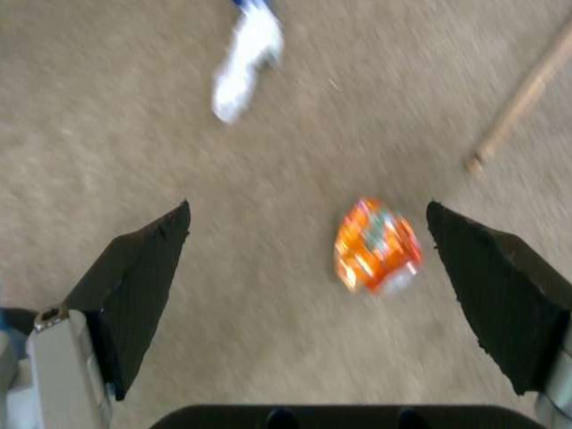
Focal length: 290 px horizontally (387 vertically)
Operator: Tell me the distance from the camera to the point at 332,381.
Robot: 34.4 centimeters
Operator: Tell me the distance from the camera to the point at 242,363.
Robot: 36.3 centimeters
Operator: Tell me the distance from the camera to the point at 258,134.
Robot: 40.5 centimeters
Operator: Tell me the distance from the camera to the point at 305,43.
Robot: 41.4 centimeters
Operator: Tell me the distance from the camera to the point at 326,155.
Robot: 38.5 centimeters
